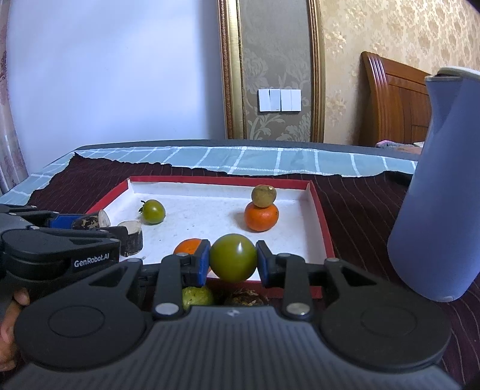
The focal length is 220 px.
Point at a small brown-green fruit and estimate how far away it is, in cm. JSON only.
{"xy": [263, 195], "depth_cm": 26.2}
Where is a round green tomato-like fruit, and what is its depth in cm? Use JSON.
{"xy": [232, 258], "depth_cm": 12.2}
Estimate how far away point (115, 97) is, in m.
0.862
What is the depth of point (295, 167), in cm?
46.4
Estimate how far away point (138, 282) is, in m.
0.075
